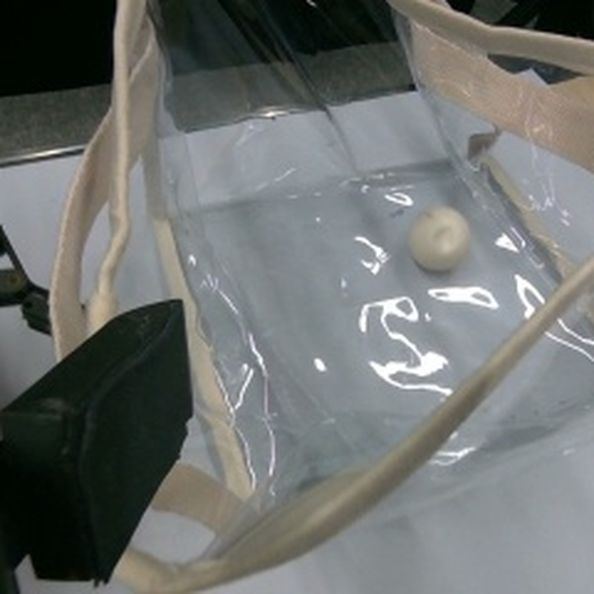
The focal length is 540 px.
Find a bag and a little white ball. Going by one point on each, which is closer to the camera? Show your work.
Bag: at (382, 372), depth ≈ 31.1 cm
Little white ball: at (439, 236), depth ≈ 35.9 cm
Depths: 31.1 < 35.9
Closer: bag
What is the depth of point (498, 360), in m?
0.126
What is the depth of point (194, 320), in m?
0.307
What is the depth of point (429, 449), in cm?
11.8
